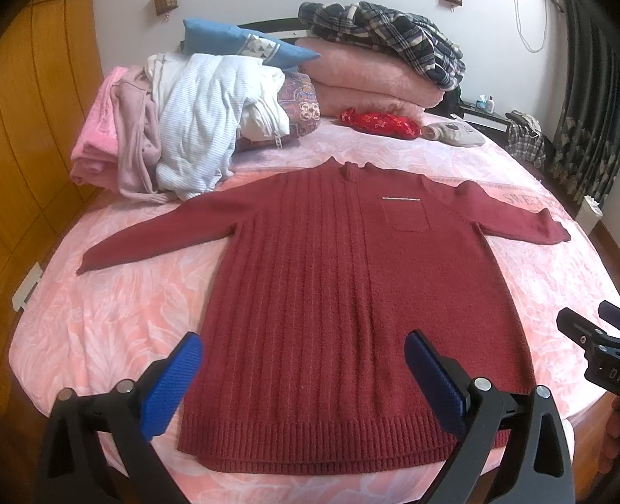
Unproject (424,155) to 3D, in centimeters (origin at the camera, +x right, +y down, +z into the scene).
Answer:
(35.4, -29.9, 67.2)

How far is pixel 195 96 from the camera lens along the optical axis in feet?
1.630

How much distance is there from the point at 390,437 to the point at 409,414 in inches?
1.36

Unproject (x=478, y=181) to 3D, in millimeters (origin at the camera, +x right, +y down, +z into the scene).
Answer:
(476, -203, 572)

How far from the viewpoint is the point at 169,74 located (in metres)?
0.481

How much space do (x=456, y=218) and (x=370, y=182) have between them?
0.679ft

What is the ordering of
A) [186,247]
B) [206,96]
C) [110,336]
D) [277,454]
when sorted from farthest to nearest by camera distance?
[206,96]
[186,247]
[110,336]
[277,454]

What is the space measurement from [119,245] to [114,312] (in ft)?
0.572

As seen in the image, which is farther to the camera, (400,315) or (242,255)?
(242,255)

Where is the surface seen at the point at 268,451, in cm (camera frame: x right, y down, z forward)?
(-4.2, 20.8, 19.8)

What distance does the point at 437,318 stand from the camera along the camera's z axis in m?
0.303

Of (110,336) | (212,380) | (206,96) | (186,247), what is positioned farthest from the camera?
(206,96)

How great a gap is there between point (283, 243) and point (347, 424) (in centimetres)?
28.4

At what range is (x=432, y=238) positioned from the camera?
0.408 meters

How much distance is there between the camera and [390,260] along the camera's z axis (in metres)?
0.378

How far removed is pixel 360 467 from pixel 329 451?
40 millimetres

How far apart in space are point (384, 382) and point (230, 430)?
18.4 centimetres

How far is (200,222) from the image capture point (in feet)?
1.521

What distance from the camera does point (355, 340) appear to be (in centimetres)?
29.4

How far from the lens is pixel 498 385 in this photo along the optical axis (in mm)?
220

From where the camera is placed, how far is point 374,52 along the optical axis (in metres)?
0.702

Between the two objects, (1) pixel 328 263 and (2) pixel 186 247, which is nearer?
(1) pixel 328 263
